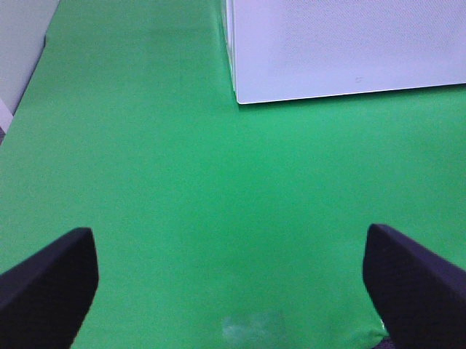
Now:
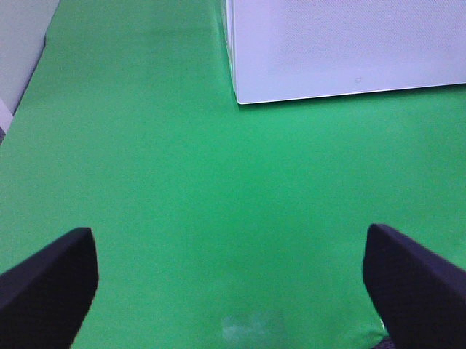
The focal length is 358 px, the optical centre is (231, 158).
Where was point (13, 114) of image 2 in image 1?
[13, 114]
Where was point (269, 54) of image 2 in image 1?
[269, 54]
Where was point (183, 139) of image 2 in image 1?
[183, 139]
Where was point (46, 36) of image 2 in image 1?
[46, 36]
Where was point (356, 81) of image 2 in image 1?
[356, 81]
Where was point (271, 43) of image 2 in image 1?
[271, 44]
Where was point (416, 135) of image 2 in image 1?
[416, 135]
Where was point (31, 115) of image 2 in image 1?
[31, 115]
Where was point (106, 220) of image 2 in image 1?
[106, 220]
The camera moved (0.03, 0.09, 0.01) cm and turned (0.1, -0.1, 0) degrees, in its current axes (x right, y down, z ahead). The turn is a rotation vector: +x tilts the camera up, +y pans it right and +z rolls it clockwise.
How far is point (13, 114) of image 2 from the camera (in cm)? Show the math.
Match in image 1: (13, 114)
Lens distortion: small
Corrected for the turn = (13, 114) rotated by (-0.1, 0.1, 0) degrees = (14, 115)
Disparity in x = 14 - 13 = 1 px, too small to triangulate
Depth: about 56.9 cm
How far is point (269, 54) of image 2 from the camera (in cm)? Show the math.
Match in image 1: (269, 54)
Lens distortion: small
Corrected for the turn = (269, 54) rotated by (-0.1, 0.1, 0) degrees = (270, 55)
Disparity in x = 270 - 269 = 1 px, too small to triangulate
Depth: about 47.1 cm
